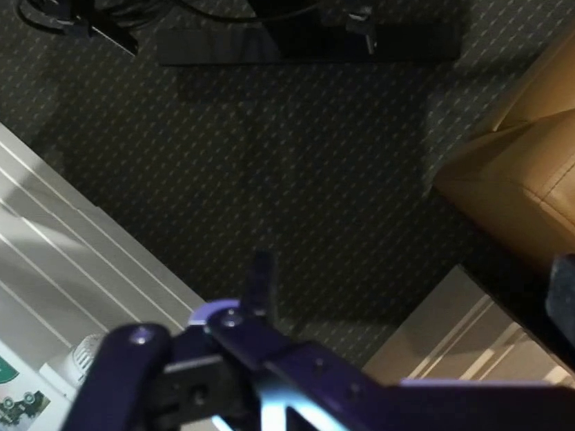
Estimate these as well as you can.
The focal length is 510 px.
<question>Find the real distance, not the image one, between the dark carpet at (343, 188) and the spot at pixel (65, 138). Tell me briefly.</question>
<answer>About 25.1 inches, straight-line.</answer>
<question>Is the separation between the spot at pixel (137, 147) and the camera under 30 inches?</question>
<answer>No</answer>
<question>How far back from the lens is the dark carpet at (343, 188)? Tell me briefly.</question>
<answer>It's roughly 43.1 inches from the lens.</answer>
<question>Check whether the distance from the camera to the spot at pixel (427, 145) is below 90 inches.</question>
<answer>Yes</answer>
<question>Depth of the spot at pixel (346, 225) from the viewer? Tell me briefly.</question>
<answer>I'd say 43.3 inches.</answer>
